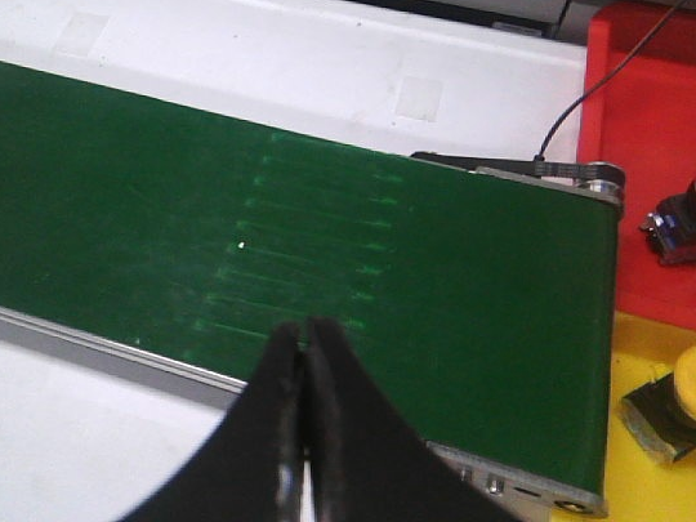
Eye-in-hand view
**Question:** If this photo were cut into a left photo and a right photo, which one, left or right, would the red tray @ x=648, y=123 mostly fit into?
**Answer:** right

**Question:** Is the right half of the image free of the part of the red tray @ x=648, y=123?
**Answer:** no

